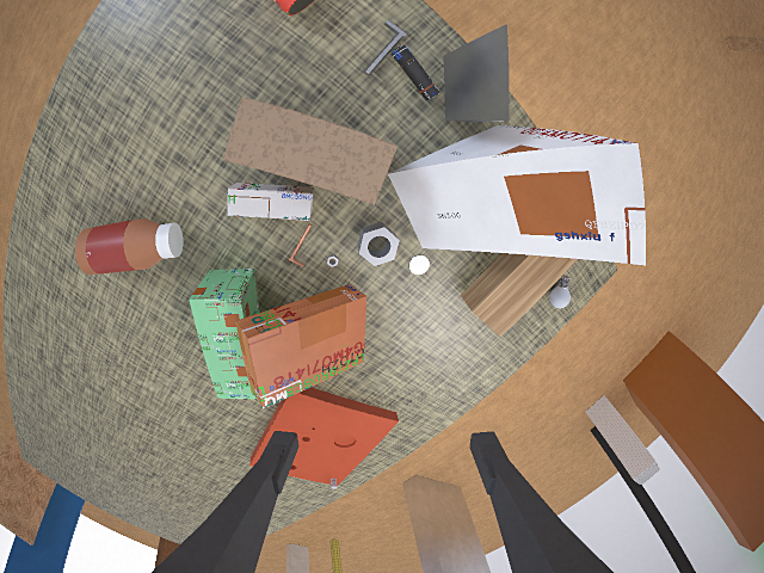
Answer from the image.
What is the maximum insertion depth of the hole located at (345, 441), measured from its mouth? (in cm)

0.4 cm

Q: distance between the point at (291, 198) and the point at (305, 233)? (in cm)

4.5 cm

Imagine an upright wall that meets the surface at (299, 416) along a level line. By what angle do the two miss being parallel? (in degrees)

90°

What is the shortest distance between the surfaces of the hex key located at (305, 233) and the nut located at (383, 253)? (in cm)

4.4 cm

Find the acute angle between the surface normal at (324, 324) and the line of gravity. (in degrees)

33°

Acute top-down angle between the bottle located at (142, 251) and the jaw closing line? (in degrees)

1°

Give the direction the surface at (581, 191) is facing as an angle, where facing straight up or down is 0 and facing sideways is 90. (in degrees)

55°

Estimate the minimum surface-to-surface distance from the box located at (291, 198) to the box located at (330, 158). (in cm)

1.3 cm

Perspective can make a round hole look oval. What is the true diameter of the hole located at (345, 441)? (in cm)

3.0 cm

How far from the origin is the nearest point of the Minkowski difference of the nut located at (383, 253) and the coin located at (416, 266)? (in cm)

2.1 cm

